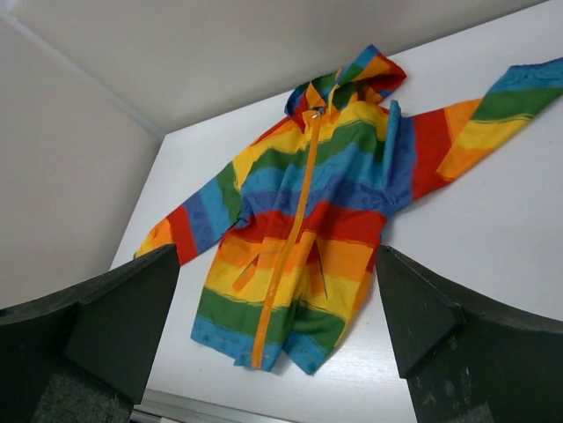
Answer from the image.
Q: Could you figure out which of the spot at pixel (410, 290) and the spot at pixel (198, 105) is farther away?
A: spot at pixel (198, 105)
Q: Give the depth of the spot at pixel (512, 49) relative to the camera. Give it in cm. Number only.
A: 57.8
Q: the depth at the spot at pixel (245, 288), in cm? Number only.
A: 60.2
Q: Judging from the image, how far is the spot at pixel (512, 49) from the spot at pixel (410, 290), in cm? Number only.
A: 65.0
